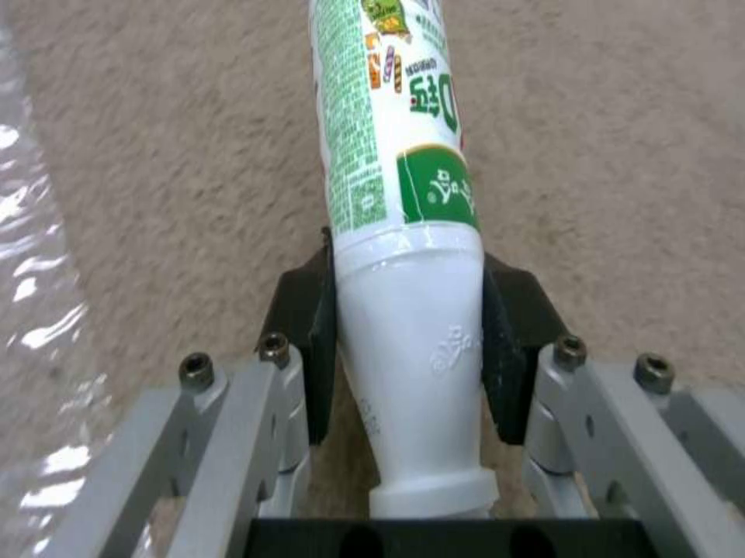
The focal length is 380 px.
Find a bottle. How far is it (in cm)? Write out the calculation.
Position in the image: (400, 194)
Edge pixels: (335, 264), (482, 250)
Apparent size = √((482 − 335)² + (264 − 250)²) = 148 px
True size ≈ 4.4 cm
Depth = focal length × true size / apparent size = 380 × 4.4 / 148 = 11.3 cm
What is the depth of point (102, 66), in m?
0.160
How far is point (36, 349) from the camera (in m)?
0.119
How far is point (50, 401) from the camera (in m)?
0.116
